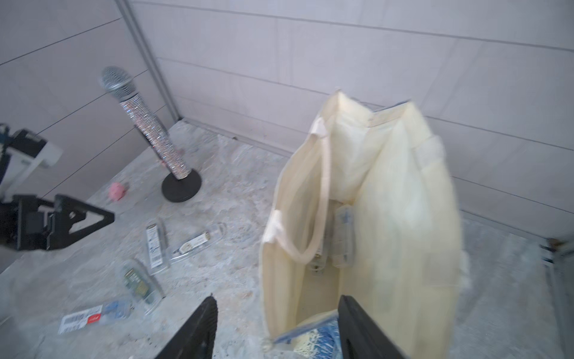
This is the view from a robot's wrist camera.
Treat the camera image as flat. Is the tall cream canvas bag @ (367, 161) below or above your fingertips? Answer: above
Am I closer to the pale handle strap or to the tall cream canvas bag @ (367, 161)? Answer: pale handle strap
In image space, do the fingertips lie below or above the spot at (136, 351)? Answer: above
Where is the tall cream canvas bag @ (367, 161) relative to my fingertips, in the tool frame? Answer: right: 0.172 m, then down: 0.042 m, then forward: 0.314 m
